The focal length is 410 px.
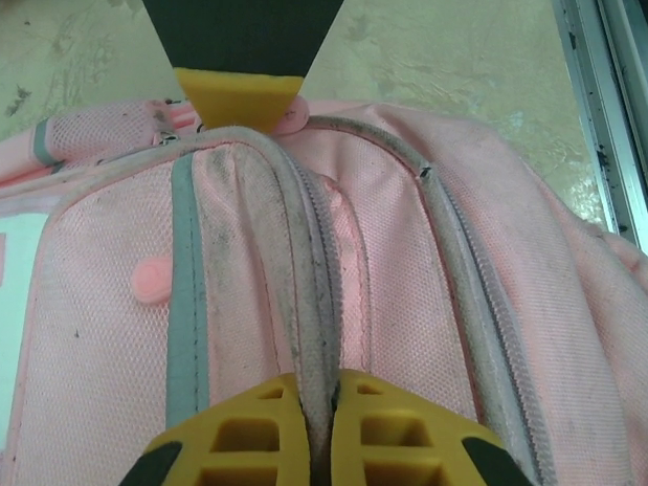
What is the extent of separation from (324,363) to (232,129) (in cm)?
7.0

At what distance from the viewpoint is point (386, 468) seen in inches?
2.32

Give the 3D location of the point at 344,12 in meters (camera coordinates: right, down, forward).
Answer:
(0.015, -0.169, 0.300)

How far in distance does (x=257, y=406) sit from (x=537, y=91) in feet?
0.813

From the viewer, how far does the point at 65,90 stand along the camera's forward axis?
13.92 inches

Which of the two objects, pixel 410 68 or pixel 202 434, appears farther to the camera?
pixel 410 68

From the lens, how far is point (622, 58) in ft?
0.779

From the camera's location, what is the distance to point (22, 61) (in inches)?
15.10

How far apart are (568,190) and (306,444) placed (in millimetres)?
214

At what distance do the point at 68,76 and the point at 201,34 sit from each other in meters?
0.348

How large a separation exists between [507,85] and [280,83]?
0.196m

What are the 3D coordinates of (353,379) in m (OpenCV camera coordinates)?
(0.006, 0.028, 0.084)

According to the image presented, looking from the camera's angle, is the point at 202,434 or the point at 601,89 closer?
the point at 202,434

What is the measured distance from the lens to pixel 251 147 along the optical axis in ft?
0.360

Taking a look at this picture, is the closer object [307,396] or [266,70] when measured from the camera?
[307,396]

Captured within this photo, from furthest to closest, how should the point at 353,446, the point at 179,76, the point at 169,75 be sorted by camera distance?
the point at 169,75, the point at 179,76, the point at 353,446

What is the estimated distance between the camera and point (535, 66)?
0.812 ft

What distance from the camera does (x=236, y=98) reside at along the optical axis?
0.353 ft

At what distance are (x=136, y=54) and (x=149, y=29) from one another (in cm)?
2.7

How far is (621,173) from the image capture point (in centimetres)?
21.8

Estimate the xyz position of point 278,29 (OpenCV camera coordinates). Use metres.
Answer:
(-0.010, -0.049, 0.094)

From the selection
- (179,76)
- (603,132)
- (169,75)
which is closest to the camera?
(179,76)

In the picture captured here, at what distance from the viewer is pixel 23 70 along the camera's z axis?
378mm
